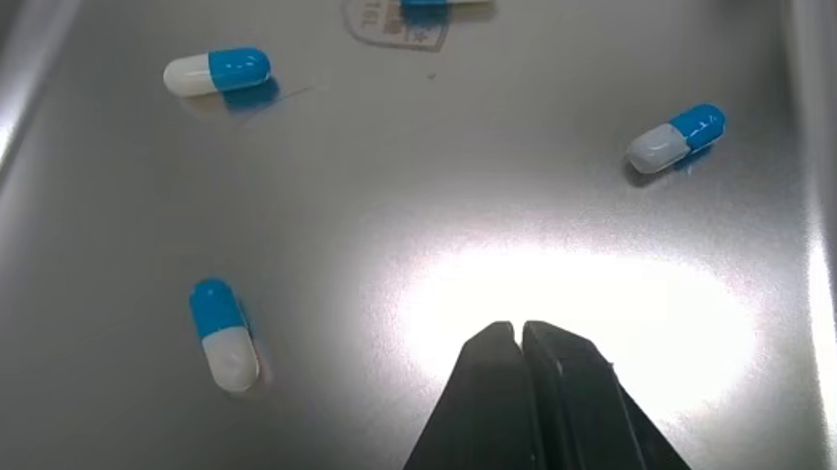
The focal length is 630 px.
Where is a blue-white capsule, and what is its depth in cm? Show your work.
Position in the image: (217, 313)
Edges: (206, 281), (243, 391)
Apparent size = √((243 - 206)² + (391 - 281)²) = 116 px
Physical size ≈ 2.0 cm
Depth = focal length × physical size / apparent size = 630 × 2.0 / 116 = 10.9 cm
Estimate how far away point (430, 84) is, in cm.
12.8
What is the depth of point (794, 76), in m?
0.126
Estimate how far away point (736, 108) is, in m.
0.124
